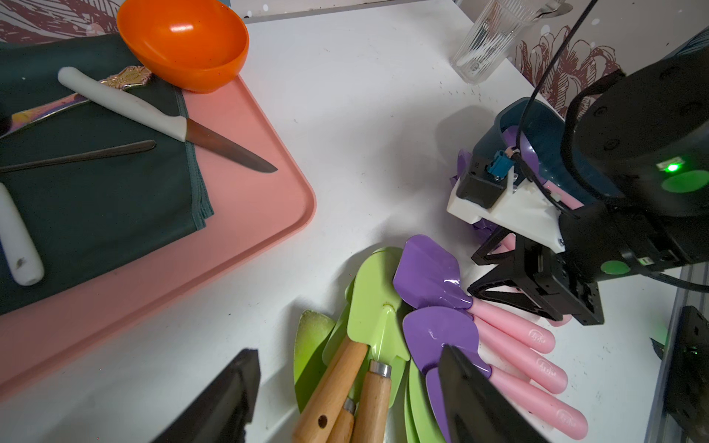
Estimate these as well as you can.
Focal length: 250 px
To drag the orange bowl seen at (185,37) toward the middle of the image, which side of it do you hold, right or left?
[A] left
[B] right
[B]
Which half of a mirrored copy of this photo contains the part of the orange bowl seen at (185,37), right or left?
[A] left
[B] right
[B]
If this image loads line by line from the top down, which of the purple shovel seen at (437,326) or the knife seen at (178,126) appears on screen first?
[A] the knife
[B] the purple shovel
[A]
